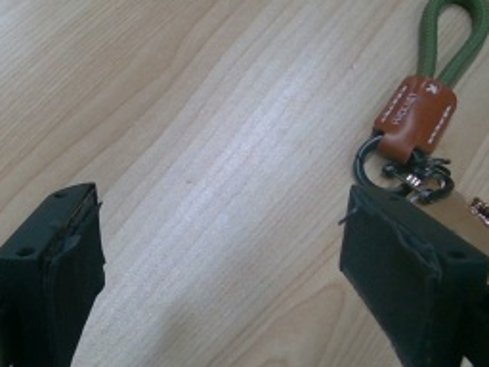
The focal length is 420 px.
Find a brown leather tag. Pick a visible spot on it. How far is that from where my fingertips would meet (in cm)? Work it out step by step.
Where the fingertips would meet: pixel (215, 202), depth ≈ 10.8 cm
Brown leather tag: pixel (411, 121), depth ≈ 17.3 cm
Ahead = object depth − fingertip depth = 17.3 − 10.8 = 6.5 cm
Right of the fingertips ≈ 8.5 cm
Down from the fingertips ≈ -3.7 cm
Distance = √(ahead² + right² + down²) = √(6.5² + 8.5² + (-3.7)²) = 11.3 cm
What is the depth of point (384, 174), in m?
0.178
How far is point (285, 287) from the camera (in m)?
0.166
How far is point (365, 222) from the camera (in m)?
0.099
